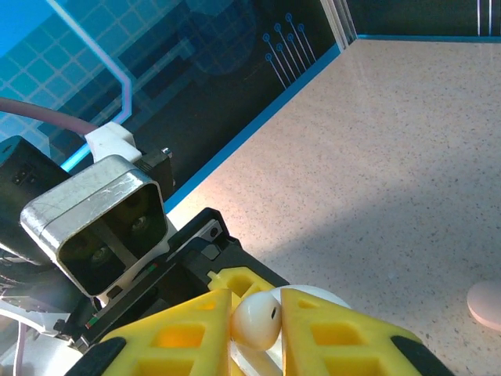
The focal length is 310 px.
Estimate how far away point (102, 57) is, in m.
0.581
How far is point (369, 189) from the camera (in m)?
0.454
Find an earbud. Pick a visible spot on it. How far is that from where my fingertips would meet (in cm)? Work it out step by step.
Where the fingertips would meet: pixel (256, 305), depth ≈ 9.3 cm
Earbud: pixel (256, 319), depth ≈ 8.5 cm
Ahead = object depth - fingertip depth = 8.5 - 9.3 = -0.8 cm
Right of the fingertips ≈ 0.0 cm
Down from the fingertips ≈ 0.1 cm
Total distance = sqrt(ahead^2 + right^2 + down^2) = sqrt((-0.8)^2 + 0.0^2 + 0.1^2) = 0.8 cm
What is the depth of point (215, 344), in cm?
6.1
